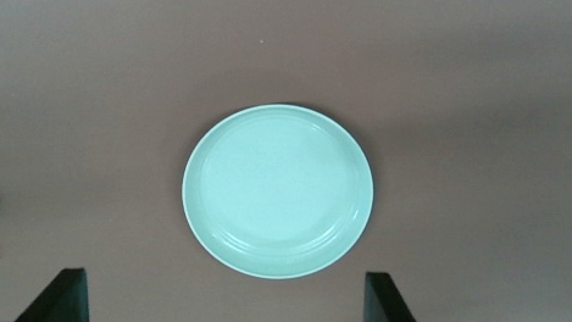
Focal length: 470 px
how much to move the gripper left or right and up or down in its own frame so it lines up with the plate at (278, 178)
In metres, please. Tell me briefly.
Shift 0.032 m to the right and 0.053 m down.

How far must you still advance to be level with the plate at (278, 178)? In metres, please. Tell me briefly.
It's 0.338 m.

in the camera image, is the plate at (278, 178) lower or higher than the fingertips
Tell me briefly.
In the camera image, the plate at (278, 178) appears higher than the fingertips.

